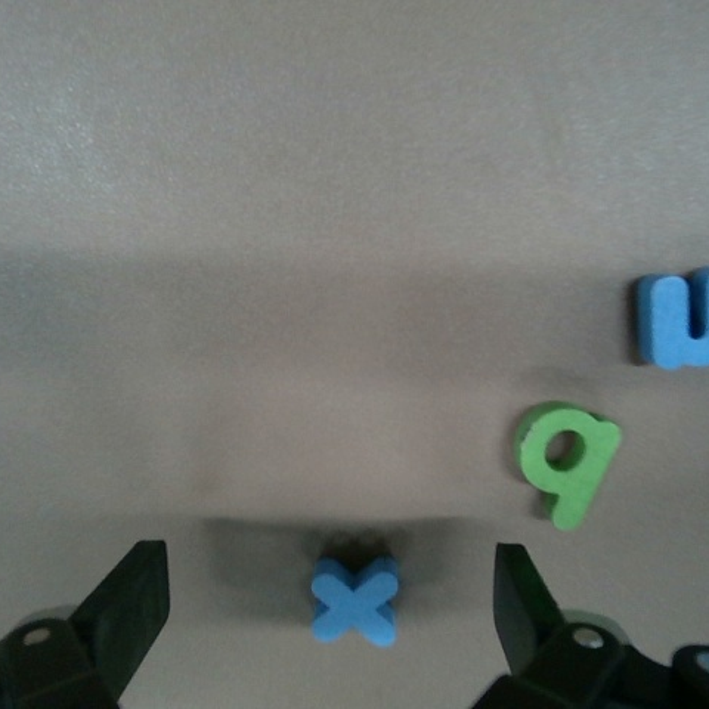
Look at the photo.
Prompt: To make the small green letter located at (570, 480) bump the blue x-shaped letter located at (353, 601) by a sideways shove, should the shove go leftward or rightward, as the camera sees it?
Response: leftward

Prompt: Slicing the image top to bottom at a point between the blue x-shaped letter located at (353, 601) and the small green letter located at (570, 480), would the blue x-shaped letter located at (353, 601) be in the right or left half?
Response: left

